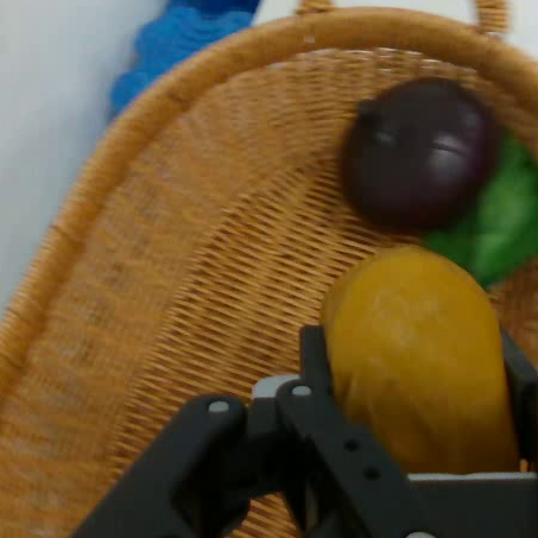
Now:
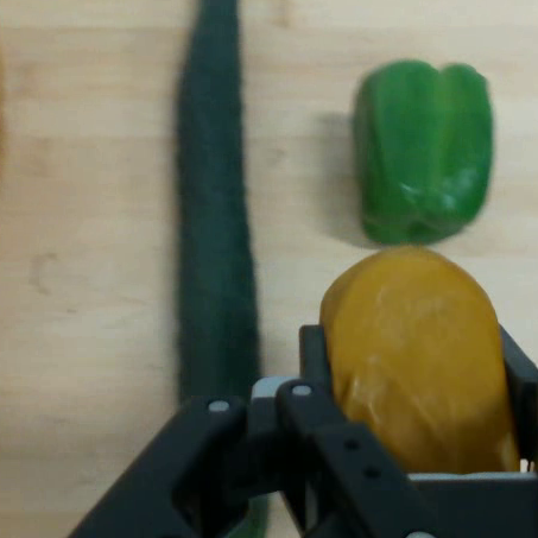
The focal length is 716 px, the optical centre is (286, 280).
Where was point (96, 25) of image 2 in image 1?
out of view
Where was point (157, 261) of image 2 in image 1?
out of view
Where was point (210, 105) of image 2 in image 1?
out of view
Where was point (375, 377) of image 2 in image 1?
moved
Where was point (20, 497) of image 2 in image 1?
out of view
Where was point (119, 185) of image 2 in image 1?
out of view
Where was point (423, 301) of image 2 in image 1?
moved
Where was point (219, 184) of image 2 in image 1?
out of view
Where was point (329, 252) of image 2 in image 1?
out of view
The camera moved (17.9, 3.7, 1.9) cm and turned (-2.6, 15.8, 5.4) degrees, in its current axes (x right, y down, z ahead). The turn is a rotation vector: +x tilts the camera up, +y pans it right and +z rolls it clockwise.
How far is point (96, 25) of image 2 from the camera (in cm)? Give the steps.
In image 1: out of view, so can't triangulate
Depth ≈ 41.4 cm
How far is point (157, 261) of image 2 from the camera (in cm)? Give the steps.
In image 1: out of view, so can't triangulate
Depth ≈ 36.1 cm
